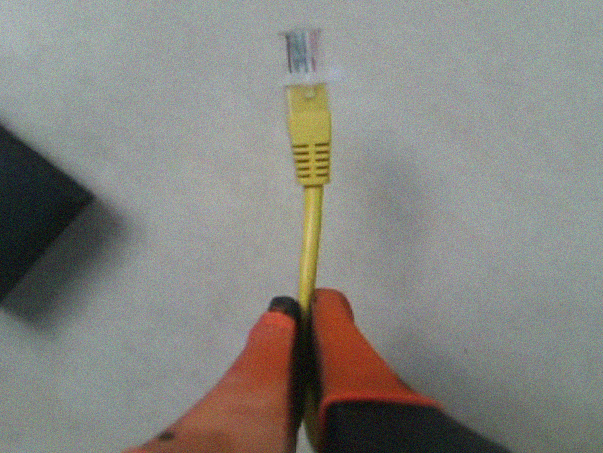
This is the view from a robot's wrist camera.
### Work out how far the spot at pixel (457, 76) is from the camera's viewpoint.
approx. 18.1cm

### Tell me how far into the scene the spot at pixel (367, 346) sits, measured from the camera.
approx. 9.1cm

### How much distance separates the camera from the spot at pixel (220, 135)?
approx. 16.8cm

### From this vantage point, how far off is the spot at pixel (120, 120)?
approx. 16.2cm

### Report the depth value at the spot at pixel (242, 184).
approx. 17.0cm

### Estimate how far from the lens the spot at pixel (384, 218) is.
approx. 18.0cm

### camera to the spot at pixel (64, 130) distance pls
approx. 15.9cm

